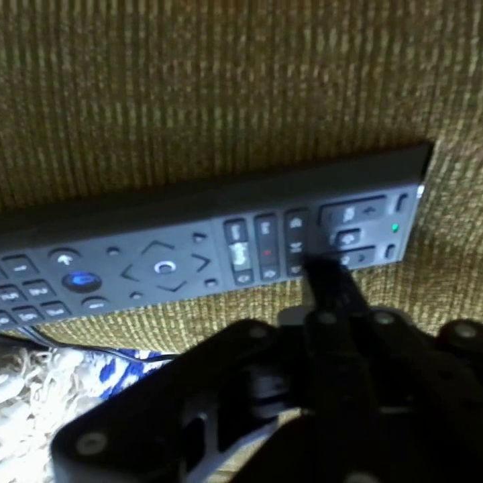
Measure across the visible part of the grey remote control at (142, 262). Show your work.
Physical span ≈ 3.9 cm
Opposite edges: (131, 192), (149, 305)
Span in pixels = √((149 − 131)² + (305 − 192)²) = 114 px
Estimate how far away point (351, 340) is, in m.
0.12
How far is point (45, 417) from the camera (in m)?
0.25
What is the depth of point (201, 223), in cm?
14.1
